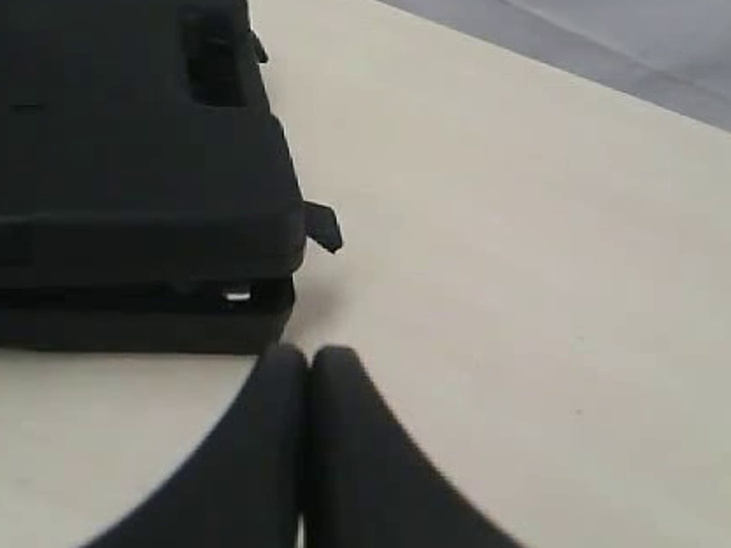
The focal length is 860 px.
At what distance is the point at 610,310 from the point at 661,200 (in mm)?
117

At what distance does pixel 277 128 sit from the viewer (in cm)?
35.4

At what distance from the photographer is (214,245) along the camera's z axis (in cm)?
30.4

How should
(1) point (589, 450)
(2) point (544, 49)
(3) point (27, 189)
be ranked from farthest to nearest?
(2) point (544, 49), (1) point (589, 450), (3) point (27, 189)

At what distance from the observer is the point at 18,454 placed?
11.33 inches

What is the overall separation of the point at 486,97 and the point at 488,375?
0.246 m

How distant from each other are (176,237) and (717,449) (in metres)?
0.234

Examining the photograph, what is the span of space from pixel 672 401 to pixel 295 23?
0.347 meters

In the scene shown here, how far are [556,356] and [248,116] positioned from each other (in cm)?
16.8

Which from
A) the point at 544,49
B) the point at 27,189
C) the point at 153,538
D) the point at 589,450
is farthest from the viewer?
the point at 544,49

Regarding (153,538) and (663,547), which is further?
(663,547)

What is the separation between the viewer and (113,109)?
1.108ft

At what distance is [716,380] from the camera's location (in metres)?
0.402

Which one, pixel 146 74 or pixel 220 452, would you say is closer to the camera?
pixel 220 452

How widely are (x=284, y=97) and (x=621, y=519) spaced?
292mm

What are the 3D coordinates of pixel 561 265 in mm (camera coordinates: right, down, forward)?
(96, -5, 438)

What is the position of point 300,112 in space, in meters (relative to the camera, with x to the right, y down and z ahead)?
(-0.037, -0.093, 0.493)

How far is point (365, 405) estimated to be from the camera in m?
0.100

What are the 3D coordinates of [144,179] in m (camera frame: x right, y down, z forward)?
(-0.080, -0.034, 0.307)

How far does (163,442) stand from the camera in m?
0.305

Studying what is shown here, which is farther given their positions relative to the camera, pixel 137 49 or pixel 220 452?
pixel 137 49

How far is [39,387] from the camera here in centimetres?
30.9

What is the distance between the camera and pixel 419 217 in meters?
0.441
